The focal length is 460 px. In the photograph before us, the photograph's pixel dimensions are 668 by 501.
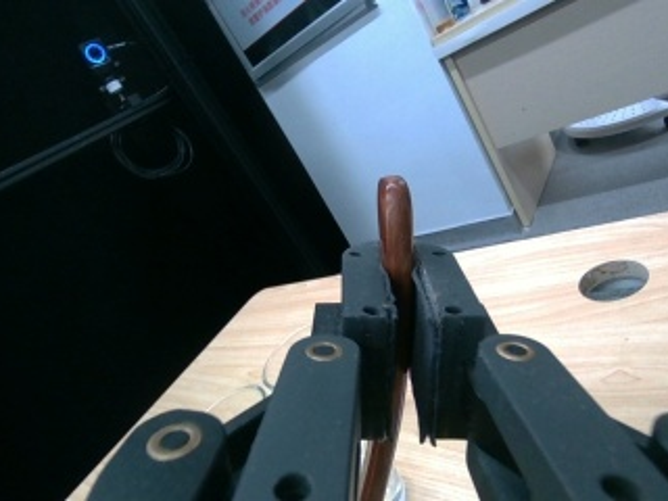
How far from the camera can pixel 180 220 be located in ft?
5.238

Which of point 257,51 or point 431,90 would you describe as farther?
point 257,51

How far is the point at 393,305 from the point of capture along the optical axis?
0.084 metres

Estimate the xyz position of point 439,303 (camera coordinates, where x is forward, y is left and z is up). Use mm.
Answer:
(81, -19, -10)

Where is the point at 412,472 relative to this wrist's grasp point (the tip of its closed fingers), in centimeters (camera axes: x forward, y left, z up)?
(19.0, -3.9, -14.3)

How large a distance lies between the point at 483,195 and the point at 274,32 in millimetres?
949

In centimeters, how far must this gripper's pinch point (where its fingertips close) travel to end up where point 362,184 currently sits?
174.4

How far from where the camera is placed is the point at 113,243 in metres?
1.435

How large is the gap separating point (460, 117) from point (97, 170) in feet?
3.824

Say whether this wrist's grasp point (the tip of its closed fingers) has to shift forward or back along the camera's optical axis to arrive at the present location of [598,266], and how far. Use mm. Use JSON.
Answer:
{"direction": "forward", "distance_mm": 253}

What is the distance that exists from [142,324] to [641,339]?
1.438m

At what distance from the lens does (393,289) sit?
0.320ft

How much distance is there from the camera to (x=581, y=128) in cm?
174.4

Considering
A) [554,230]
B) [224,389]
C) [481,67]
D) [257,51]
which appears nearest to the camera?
[224,389]

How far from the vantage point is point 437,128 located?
1.549 meters

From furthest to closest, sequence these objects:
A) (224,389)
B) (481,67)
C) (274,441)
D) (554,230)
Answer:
(554,230), (481,67), (224,389), (274,441)

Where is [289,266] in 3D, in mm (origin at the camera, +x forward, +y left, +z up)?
(1826, 176, -63)

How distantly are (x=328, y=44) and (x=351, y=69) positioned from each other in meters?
0.113

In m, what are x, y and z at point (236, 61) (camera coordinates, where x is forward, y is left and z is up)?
(1.528, 0.322, 0.632)

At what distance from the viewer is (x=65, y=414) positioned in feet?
4.195

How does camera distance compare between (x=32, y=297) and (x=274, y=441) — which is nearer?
(x=274, y=441)

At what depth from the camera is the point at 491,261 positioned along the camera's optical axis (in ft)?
1.502

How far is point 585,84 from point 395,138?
63.3 centimetres

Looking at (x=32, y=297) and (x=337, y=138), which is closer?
(x=32, y=297)

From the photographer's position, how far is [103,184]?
143.3 cm

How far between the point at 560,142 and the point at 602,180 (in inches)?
19.38

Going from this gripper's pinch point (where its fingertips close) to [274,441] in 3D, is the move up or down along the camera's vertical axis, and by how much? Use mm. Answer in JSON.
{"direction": "down", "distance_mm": 16}
